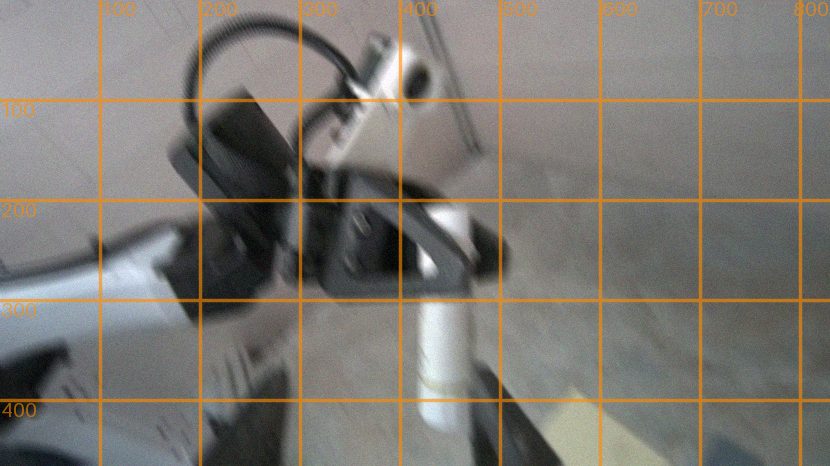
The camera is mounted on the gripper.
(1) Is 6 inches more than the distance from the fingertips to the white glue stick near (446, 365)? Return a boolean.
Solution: True
